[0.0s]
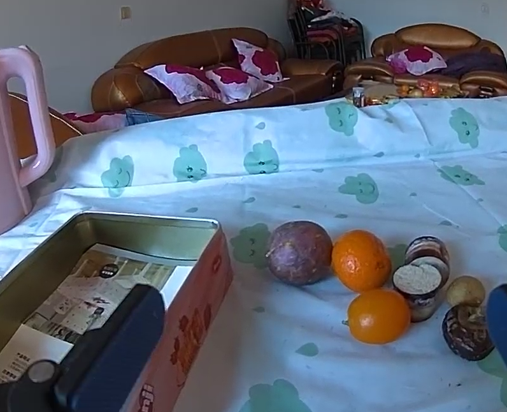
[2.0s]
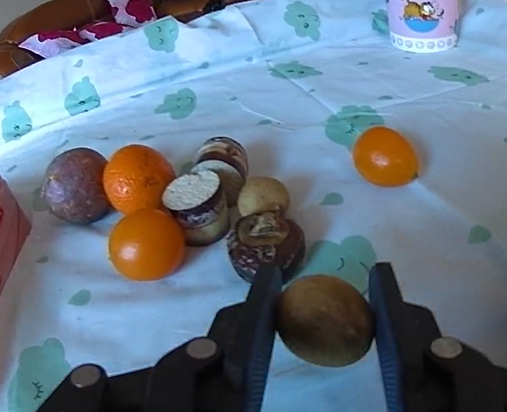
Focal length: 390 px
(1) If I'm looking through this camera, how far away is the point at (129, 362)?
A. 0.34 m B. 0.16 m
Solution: B
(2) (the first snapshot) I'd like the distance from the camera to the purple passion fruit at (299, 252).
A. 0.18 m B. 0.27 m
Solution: B
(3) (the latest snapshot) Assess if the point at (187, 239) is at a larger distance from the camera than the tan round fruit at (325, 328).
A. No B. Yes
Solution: B
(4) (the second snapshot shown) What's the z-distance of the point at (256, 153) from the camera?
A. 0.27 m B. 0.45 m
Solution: A
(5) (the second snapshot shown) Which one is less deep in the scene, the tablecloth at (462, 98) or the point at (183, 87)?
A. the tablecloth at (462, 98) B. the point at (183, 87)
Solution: A
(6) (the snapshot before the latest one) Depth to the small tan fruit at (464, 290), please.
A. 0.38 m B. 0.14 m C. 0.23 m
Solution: C
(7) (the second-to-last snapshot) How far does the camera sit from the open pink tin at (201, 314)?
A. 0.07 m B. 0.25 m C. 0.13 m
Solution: B
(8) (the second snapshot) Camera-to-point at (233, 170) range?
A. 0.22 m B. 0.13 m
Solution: A
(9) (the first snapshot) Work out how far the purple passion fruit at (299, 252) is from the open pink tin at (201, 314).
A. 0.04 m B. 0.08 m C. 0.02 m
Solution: B
